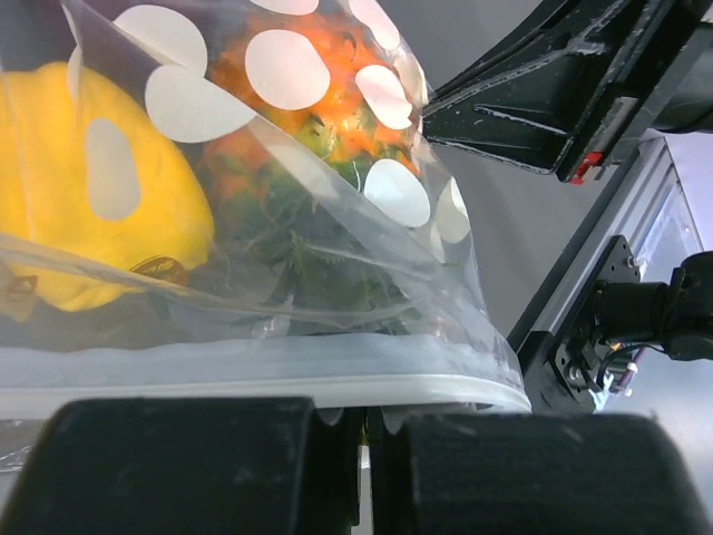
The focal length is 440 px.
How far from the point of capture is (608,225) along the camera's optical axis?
1.645 ft

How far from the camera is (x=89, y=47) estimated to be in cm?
14.6

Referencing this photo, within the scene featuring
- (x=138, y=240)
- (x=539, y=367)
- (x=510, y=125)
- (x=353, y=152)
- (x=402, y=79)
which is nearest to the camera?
(x=138, y=240)

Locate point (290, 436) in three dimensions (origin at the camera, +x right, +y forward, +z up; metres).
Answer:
(-0.006, 0.033, -0.013)

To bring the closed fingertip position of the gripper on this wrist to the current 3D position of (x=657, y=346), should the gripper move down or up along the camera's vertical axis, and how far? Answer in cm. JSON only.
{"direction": "down", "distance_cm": 5.3}

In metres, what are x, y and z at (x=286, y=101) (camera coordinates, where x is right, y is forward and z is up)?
(-0.026, 0.150, 0.058)

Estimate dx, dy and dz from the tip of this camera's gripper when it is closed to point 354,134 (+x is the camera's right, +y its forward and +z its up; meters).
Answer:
(-0.004, 0.009, 0.068)

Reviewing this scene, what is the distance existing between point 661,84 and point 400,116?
110 mm

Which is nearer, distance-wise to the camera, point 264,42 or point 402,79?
point 264,42

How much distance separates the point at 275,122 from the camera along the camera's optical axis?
146 mm

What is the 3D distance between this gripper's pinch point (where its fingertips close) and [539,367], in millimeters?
311

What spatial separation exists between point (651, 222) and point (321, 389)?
2.035 ft

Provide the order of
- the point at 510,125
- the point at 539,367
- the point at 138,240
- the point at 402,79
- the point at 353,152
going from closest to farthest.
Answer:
the point at 138,240 < the point at 353,152 < the point at 402,79 < the point at 510,125 < the point at 539,367

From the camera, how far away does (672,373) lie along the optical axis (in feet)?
1.918

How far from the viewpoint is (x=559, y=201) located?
44.0 cm

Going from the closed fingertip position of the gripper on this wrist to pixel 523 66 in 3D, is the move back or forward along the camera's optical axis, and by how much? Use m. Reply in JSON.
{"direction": "forward", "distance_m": 0.048}

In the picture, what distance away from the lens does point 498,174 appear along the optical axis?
15.05 inches

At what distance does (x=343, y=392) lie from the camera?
0.082 m

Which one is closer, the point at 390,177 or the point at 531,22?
the point at 390,177

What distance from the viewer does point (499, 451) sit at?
0.031 m

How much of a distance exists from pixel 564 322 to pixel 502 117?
283 mm

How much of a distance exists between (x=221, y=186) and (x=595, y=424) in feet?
0.419

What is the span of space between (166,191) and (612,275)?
0.483 m

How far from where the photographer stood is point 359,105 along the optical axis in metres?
0.164

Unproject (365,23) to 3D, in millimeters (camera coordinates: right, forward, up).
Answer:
(2, 183, 103)

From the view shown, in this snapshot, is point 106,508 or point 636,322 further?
point 636,322

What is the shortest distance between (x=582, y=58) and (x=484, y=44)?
21.2cm
